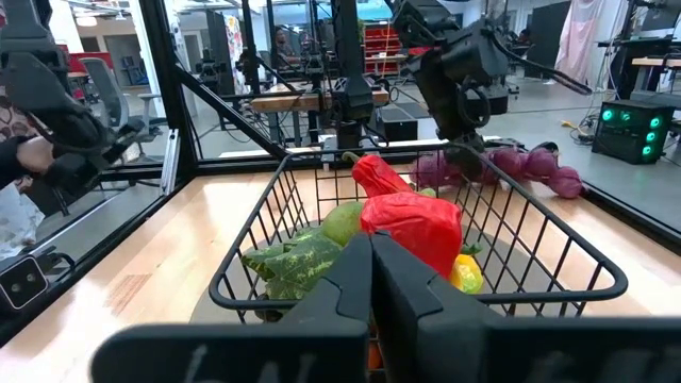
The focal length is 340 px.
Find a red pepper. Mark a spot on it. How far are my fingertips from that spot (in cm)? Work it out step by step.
Where the fingertips would meet: at (375, 250), depth ≈ 10.9 cm
Red pepper: at (419, 218), depth ≈ 25.5 cm
Ahead = object depth - fingertip depth = 25.5 - 10.9 = 14.6 cm
Right of the fingertips ≈ 4.8 cm
Down from the fingertips ≈ 0.1 cm
Total distance = sqrt(ahead^2 + right^2 + down^2) = sqrt(14.6^2 + 4.8^2 + 0.1^2) = 15.4 cm
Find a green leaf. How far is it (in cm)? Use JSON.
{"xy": [301, 265], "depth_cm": 18.1}
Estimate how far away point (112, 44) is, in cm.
400.4
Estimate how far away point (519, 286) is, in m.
0.326
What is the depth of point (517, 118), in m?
4.587
